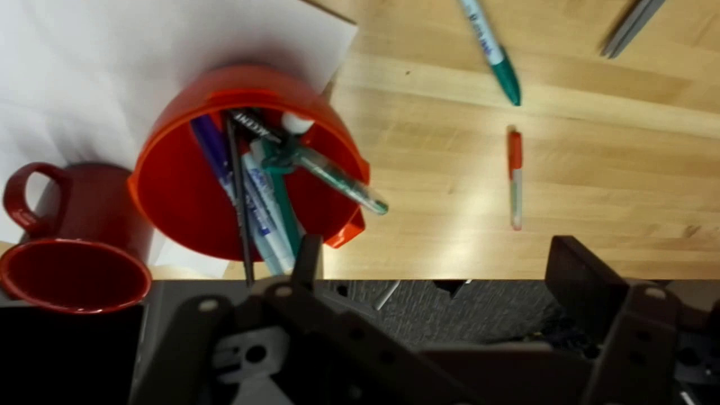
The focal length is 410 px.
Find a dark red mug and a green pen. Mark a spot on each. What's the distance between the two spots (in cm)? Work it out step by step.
Dark red mug: pixel (73, 269), depth ≈ 32.8 cm
Green pen: pixel (498, 61), depth ≈ 29.9 cm
Gap across the image ≈ 36.2 cm
Depth gap = 32.8 − 29.9 = 2.9 cm
Distance = √(gap across the image² + depth gap²) = √(36.2² + 2.9²) = 36.3 cm
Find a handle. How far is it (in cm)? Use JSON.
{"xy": [36, 226], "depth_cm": 26.7}
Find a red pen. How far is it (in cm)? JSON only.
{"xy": [513, 138], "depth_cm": 36.4}
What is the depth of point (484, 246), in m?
0.504
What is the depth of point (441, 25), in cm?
28.2
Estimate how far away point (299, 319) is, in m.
0.100
